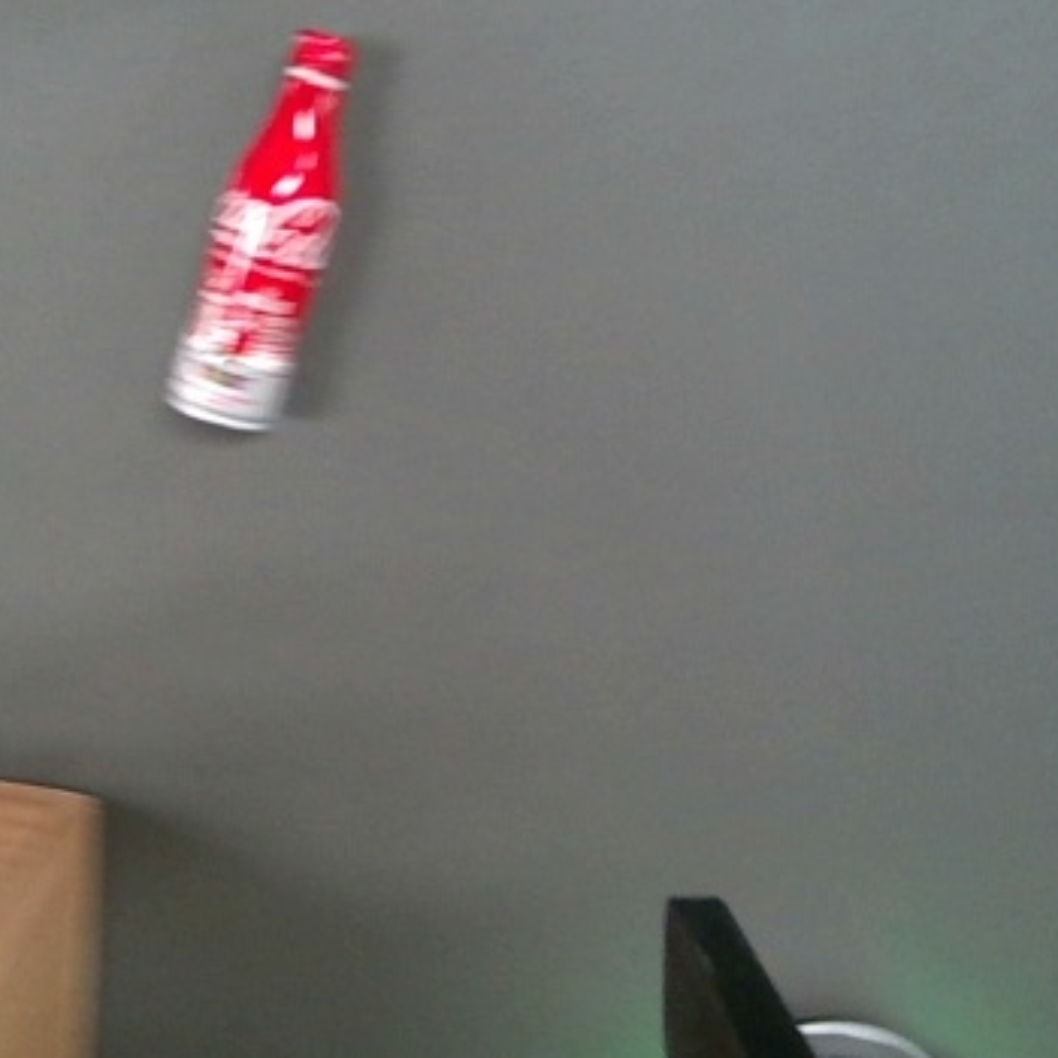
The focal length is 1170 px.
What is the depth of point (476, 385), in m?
0.593
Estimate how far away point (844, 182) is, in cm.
55.5
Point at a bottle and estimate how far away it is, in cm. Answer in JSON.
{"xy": [279, 210], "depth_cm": 53.1}
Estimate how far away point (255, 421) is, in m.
0.585
